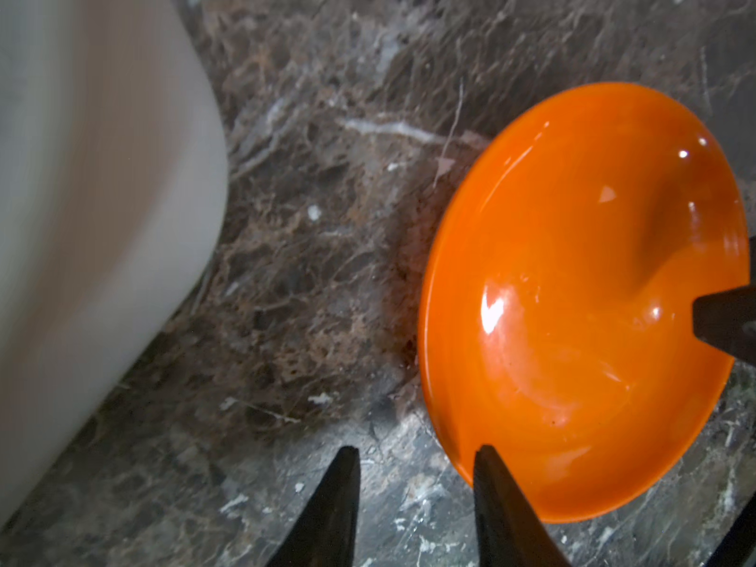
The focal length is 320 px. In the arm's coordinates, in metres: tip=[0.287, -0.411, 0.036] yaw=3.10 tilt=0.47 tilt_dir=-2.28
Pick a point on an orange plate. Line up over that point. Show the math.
Orange plate: at (592, 227)
Where the gripper would land: (394, 427)
Error right in the image: about 0.076 m
Error up in the image: about 0.067 m
Image right, in the arm's axes = (cos(yaw), sin(yaw)) = (cos(3.10), sin(3.10)) = (-0.999, 0.042)
Image up, in the arm's axes = (-sin(yaw), cos(yaw)) = (-0.042, -0.999)
Move = error right * image right + error up * image up = 0.076 * (-0.999, 0.042) + 0.067 * (-0.042, -0.999) = (-0.079, -0.064) m
New position = tip + move = (0.287, -0.411) + (-0.079, -0.064) = (0.208, -0.475) m
Distance to move = sqrt((-0.079)^2 + (-0.064)^2) = 0.102 m
Lined up already (within 0.02 m)? 0.102 >= 0.02, so no
